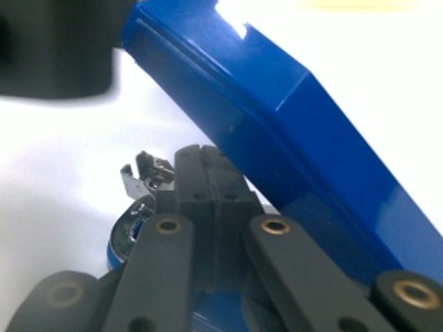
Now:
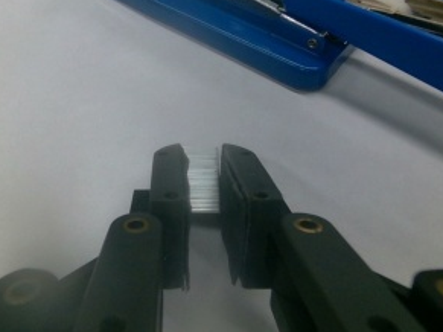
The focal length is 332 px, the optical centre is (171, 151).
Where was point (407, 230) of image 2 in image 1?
out of view
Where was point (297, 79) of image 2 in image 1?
out of view
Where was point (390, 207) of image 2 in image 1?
out of view
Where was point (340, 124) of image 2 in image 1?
out of view
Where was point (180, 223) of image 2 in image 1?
on the gripper
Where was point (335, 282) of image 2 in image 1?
on the gripper
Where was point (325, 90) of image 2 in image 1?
out of view
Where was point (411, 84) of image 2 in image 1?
out of view
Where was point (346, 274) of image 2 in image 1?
on the gripper
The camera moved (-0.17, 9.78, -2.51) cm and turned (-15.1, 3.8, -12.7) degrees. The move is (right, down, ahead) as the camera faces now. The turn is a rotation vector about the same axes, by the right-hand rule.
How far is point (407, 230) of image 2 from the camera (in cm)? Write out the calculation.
Match in image 1: out of view, so can't triangulate
Depth by eye ≈ 10.3 cm
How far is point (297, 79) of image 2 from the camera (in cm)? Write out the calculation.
Match in image 1: out of view, so can't triangulate
Depth by eye ≈ 13.0 cm
